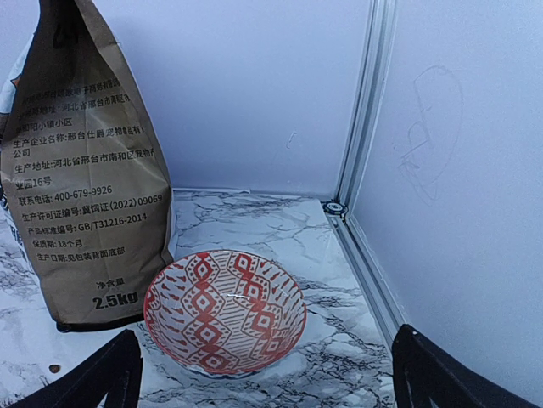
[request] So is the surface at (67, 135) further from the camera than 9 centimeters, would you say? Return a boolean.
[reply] True
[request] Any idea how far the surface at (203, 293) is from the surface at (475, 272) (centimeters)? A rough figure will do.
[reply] Roughly 25 centimeters.
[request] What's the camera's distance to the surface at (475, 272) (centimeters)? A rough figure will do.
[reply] Around 22 centimeters.
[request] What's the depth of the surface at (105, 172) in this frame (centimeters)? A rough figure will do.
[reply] Close to 17 centimeters.
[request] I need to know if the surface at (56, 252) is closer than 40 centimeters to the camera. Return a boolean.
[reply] True
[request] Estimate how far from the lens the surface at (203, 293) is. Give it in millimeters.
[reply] It's 249 millimeters away.
